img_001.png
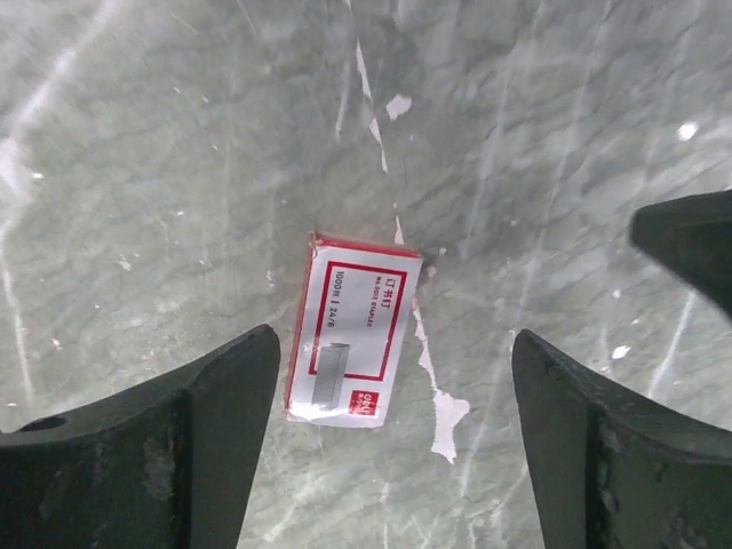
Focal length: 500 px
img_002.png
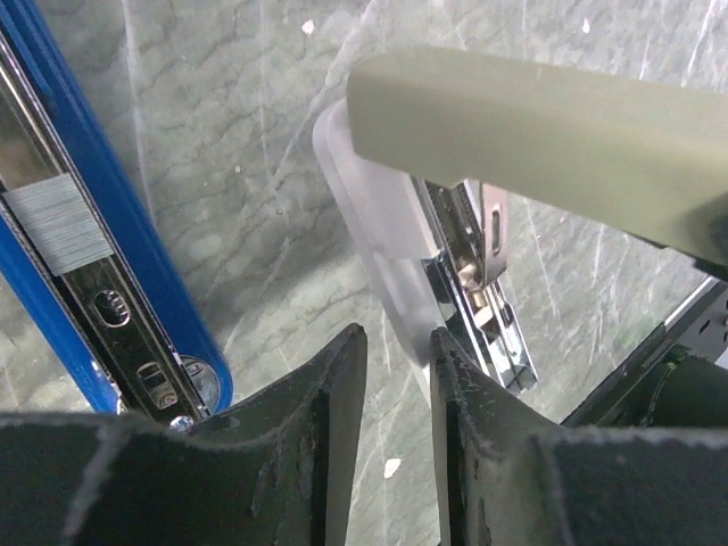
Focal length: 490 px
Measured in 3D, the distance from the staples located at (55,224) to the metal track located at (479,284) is 0.102 metres.
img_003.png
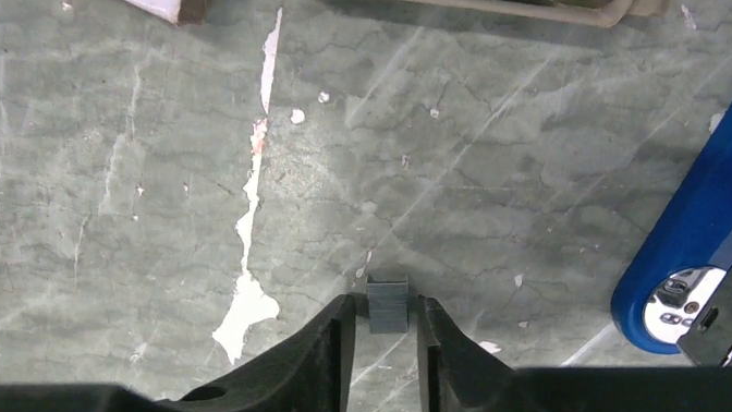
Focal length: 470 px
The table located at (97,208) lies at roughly 0.138 metres from the camera.
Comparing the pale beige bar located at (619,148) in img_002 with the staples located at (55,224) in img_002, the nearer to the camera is the pale beige bar.
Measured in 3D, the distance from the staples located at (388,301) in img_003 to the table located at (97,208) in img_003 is 0.091 metres.
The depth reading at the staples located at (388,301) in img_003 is 0.151 metres.
